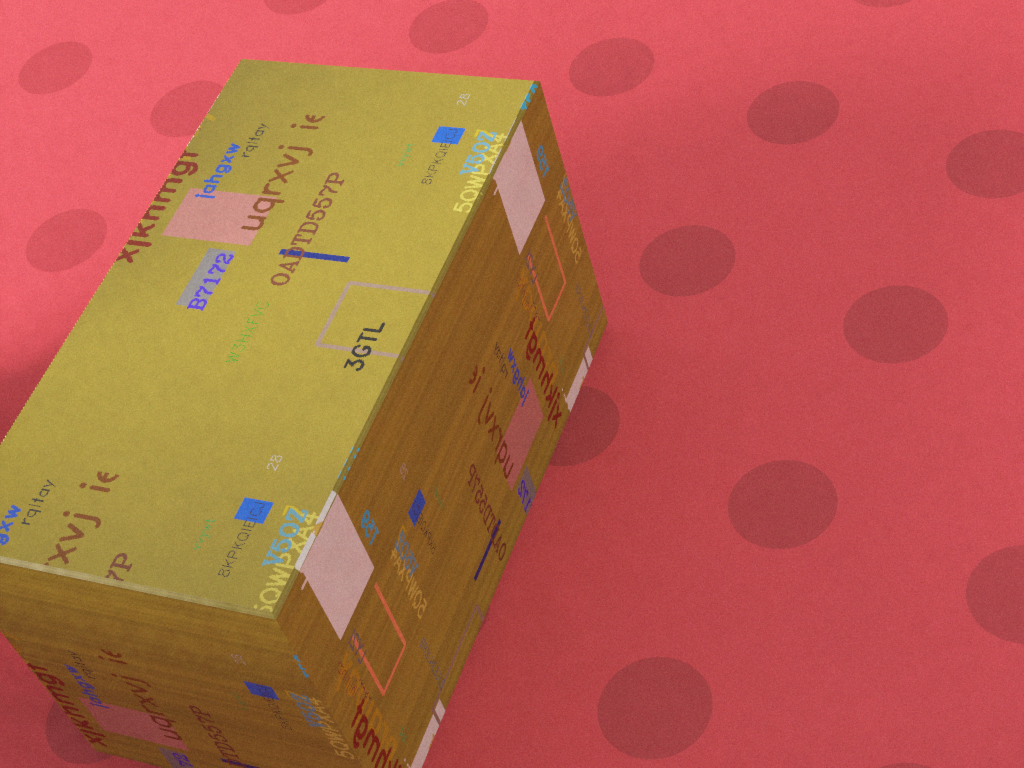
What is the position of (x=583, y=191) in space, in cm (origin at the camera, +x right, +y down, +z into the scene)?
(1.7, -4.6, 45.0)

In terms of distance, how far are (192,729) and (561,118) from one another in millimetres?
191

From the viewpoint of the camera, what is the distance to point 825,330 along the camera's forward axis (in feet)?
1.332

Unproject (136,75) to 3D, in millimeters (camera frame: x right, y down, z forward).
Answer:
(-104, -85, 520)

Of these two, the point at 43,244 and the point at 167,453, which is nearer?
the point at 167,453

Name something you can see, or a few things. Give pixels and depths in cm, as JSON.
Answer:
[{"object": "box", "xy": [301, 423], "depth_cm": 32.3}]

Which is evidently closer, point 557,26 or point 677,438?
point 677,438

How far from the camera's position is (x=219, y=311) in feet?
1.132

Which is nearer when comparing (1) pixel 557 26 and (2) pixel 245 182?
(2) pixel 245 182

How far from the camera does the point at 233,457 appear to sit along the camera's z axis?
32.1cm

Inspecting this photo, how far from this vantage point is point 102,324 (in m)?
0.350

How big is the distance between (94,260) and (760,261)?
169 mm

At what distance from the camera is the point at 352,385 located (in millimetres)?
326

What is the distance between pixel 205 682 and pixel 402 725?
40 millimetres

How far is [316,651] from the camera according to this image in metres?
0.312

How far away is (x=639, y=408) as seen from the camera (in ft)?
1.324

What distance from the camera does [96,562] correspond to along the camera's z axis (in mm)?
313

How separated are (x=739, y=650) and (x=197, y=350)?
0.117 metres
